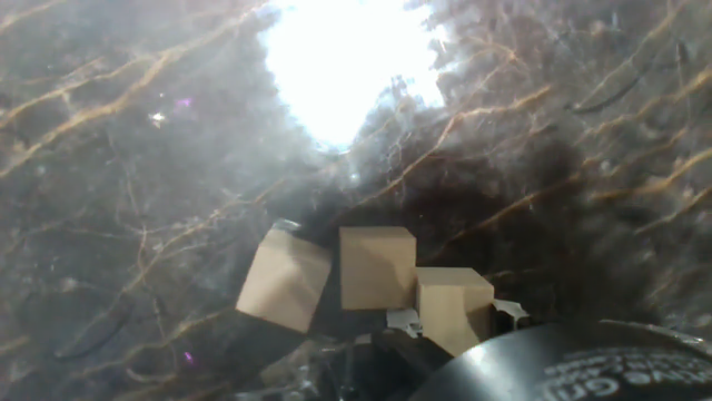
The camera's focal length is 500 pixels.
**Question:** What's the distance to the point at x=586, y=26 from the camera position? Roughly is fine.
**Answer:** Maybe 22cm.

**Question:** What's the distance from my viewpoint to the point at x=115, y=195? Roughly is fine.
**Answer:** Close to 22cm.

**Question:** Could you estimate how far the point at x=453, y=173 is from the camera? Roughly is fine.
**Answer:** Maybe 23cm.

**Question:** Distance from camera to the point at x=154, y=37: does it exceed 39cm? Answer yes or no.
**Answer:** no

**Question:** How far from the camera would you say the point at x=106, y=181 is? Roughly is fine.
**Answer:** That's 22cm.

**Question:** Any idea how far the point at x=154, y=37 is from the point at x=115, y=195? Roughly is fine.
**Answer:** Around 7cm.

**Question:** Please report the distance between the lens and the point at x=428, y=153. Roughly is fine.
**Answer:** Close to 22cm.

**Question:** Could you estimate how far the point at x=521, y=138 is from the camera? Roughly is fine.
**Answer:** The camera is 23cm from the point at x=521, y=138.

